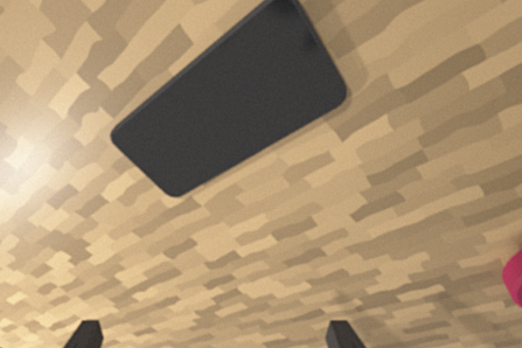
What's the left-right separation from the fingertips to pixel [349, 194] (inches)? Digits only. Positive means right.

4.0

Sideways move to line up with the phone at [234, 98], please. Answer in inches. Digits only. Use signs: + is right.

0.5

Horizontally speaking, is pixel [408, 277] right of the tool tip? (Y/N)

Y

